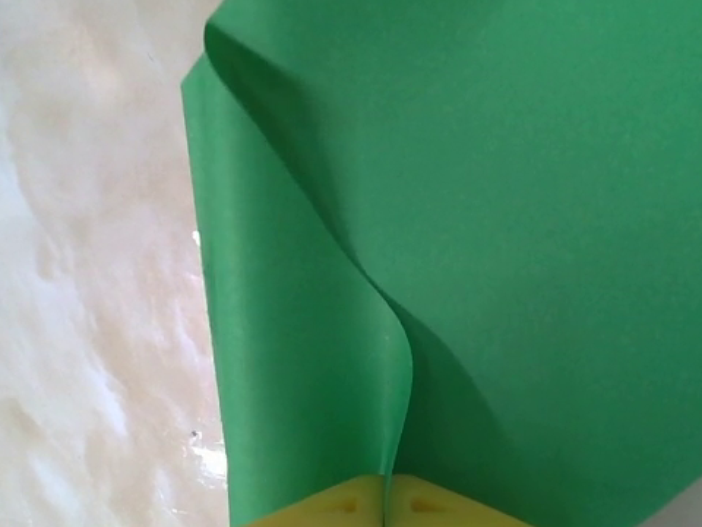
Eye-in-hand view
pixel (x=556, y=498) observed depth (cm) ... 9
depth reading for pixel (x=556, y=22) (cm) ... 8
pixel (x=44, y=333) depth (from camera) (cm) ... 12
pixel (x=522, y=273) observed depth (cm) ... 9
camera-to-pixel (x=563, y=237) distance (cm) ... 8
